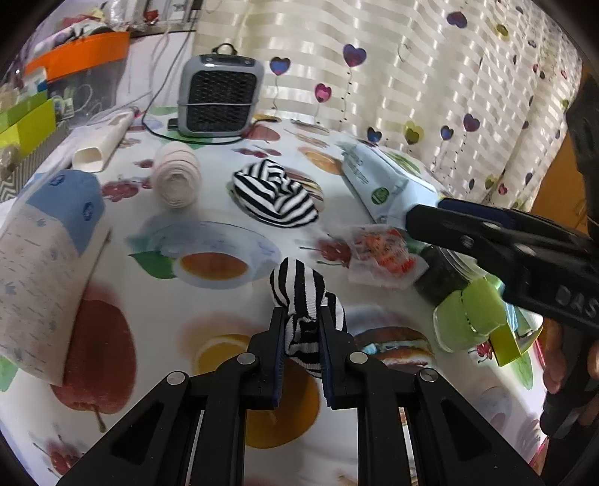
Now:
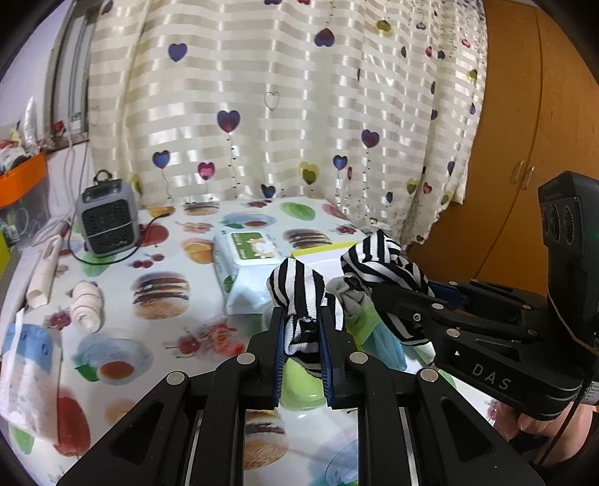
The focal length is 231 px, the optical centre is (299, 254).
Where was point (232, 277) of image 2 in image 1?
[392, 188]
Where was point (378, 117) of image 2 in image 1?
[482, 106]
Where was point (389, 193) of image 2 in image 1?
[472, 181]
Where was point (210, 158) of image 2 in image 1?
[329, 83]
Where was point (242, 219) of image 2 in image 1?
hidden
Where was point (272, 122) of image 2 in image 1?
[398, 72]
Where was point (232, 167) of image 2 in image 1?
[344, 101]
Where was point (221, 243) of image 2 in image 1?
[369, 154]
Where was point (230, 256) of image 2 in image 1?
[390, 166]
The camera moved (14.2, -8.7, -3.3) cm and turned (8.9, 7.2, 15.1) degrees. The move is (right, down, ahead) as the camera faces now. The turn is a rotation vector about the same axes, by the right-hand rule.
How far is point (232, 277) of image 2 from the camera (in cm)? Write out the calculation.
Same point in image 1: (392, 188)
Lens distortion: too large to triangulate
Depth by eye ≈ 28.7 cm
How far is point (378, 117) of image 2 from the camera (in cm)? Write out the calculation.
Same point in image 1: (482, 106)
Lens distortion: too large to triangulate
Depth by eye ≈ 63.1 cm
